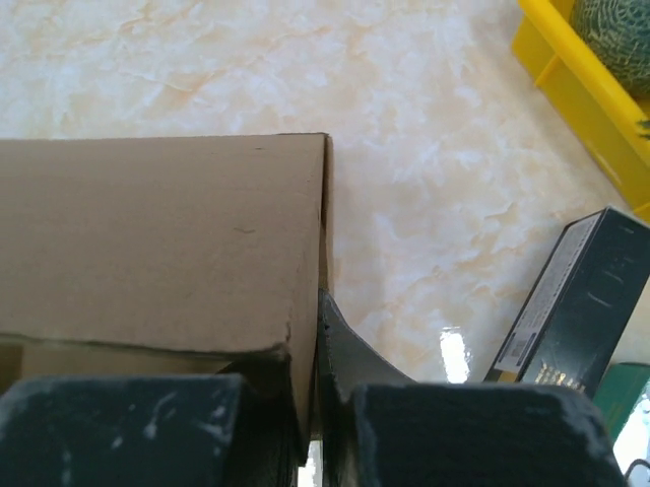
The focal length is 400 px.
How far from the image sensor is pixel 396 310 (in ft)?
0.960

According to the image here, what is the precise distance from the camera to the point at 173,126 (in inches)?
13.38

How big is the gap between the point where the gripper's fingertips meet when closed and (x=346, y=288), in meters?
0.151

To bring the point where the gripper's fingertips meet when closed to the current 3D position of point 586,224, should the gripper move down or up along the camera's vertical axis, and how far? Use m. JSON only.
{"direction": "up", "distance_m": 0.035}

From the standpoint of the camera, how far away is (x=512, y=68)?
338 mm

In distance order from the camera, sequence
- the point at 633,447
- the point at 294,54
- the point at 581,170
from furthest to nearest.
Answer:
the point at 294,54, the point at 581,170, the point at 633,447

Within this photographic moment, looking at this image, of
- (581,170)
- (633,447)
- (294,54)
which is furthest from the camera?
(294,54)

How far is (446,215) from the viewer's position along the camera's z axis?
1.013 ft

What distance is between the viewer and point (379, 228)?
309 mm

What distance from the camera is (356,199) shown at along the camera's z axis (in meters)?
0.316

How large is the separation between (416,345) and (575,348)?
0.098m

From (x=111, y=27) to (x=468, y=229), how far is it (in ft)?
1.218

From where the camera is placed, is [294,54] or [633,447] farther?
[294,54]

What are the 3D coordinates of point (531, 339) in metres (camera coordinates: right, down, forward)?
(0.129, 0.058, 0.247)

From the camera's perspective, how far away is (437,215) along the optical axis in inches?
12.17

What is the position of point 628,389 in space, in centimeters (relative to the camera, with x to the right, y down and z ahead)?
(18.6, 8.7, 24.2)

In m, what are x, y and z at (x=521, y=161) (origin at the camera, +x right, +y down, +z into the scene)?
(0.157, -0.068, 0.317)

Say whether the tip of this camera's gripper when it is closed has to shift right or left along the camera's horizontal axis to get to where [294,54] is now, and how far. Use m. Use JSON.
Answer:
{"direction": "left", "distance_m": 0.024}

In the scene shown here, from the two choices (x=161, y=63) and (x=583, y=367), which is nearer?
(x=583, y=367)

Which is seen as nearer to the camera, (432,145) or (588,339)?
(588,339)

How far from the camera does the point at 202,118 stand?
341 millimetres

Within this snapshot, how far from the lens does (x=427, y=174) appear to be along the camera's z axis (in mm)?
318

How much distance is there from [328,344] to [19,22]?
46.8cm

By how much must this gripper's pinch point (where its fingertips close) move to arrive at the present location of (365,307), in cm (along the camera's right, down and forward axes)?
(3.3, 2.5, 14.5)

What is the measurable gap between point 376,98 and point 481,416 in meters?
0.337

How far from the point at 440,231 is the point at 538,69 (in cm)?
15.8

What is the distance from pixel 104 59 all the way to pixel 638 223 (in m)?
0.446
